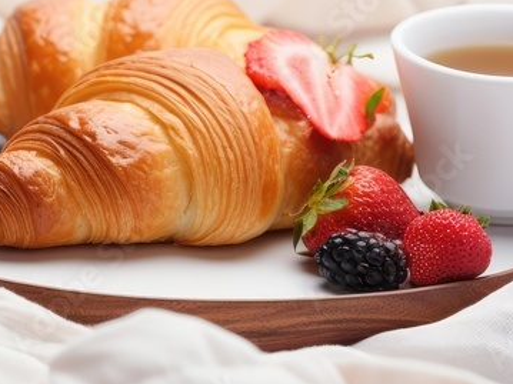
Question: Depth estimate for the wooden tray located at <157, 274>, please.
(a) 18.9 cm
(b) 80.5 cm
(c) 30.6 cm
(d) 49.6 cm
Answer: (b) 80.5 cm

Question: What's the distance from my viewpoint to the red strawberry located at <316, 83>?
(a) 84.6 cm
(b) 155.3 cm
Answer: (a) 84.6 cm

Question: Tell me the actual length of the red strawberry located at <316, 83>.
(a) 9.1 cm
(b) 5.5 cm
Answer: (b) 5.5 cm

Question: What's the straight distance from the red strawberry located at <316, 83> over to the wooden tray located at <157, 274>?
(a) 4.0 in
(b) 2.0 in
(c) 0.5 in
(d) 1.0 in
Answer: (a) 4.0 in

